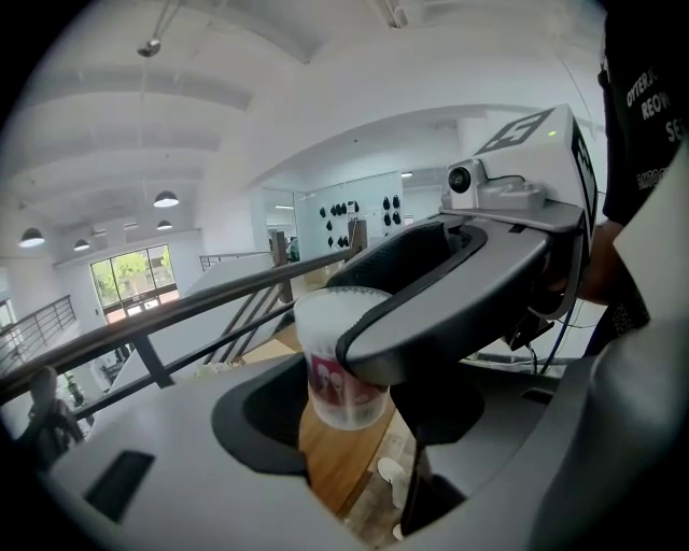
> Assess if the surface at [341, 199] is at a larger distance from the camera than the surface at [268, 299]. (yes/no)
Yes.
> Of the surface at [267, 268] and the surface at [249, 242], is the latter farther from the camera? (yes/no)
Yes.
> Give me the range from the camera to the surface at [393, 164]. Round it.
9 feet.
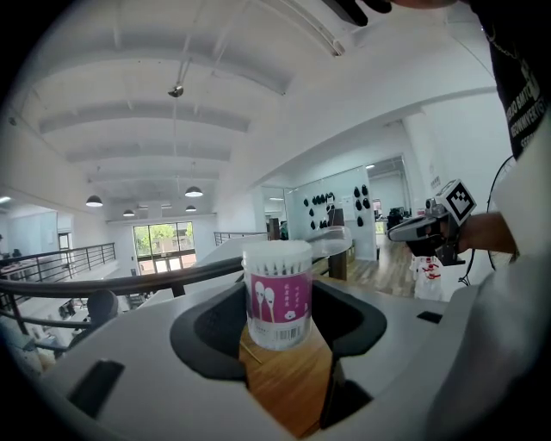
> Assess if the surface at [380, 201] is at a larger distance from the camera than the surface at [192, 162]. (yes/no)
Yes.
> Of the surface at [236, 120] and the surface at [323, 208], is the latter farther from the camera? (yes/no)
Yes.
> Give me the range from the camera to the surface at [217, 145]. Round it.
11 feet.
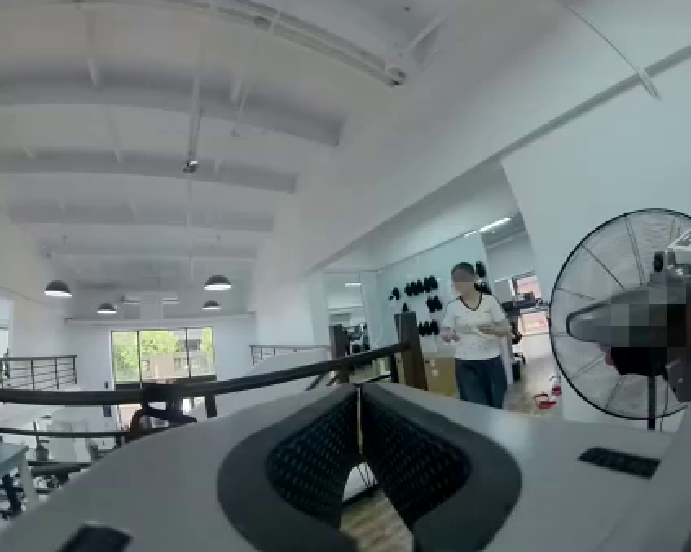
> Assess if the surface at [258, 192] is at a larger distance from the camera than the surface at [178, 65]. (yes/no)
Yes.
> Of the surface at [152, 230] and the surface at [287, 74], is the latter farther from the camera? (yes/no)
No.
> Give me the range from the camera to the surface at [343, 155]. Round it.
9 feet.
